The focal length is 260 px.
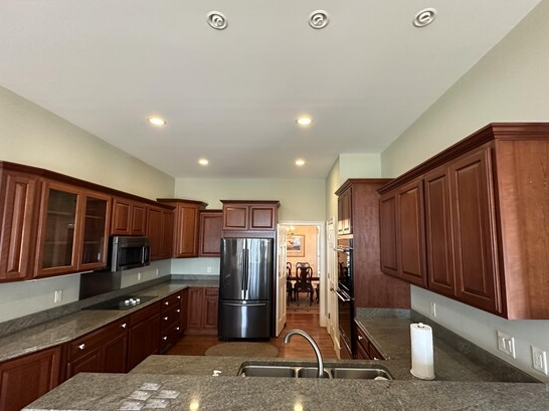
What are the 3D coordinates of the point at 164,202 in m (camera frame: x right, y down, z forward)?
(-2.03, -0.04, 4.95)

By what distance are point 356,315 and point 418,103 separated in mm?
2261

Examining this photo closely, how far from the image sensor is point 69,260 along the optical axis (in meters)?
2.61

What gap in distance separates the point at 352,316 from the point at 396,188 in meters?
1.52

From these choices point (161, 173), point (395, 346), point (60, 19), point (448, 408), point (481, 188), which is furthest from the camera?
point (161, 173)

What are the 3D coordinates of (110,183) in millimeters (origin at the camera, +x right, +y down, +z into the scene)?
(-2284, -300, 3761)

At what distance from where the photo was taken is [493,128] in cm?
119

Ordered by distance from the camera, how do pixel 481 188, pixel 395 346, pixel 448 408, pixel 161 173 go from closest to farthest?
pixel 448 408
pixel 481 188
pixel 395 346
pixel 161 173

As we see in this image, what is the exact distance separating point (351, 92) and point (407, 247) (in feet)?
4.63

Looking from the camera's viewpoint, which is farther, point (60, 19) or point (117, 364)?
point (117, 364)

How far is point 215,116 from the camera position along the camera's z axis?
2777mm

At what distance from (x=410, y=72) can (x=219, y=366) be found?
98.9 inches

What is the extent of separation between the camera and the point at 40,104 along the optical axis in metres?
2.65

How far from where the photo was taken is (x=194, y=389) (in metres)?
1.16

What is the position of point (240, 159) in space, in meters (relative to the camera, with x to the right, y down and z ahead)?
(-0.53, -0.74, 4.30)

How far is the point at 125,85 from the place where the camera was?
2277 millimetres

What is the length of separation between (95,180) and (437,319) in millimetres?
4174

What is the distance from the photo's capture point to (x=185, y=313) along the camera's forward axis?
4803mm

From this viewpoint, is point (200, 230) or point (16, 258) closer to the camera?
point (16, 258)

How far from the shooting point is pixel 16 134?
2.48m

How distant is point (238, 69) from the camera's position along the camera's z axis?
202 cm

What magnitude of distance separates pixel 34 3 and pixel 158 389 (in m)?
2.10

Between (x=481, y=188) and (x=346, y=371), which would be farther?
(x=346, y=371)
